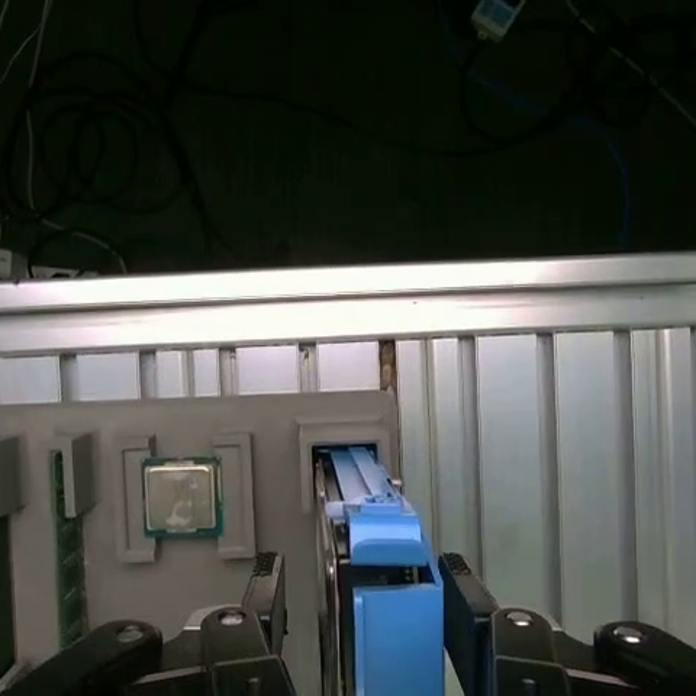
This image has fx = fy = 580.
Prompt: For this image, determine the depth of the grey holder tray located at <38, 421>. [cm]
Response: 27.2 cm

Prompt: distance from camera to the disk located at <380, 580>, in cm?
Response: 13.1 cm

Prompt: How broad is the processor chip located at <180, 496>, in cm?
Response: 3.5 cm

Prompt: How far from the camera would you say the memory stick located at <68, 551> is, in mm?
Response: 258 mm

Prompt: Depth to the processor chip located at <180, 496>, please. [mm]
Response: 263 mm

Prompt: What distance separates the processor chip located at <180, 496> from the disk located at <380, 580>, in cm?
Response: 15.5 cm

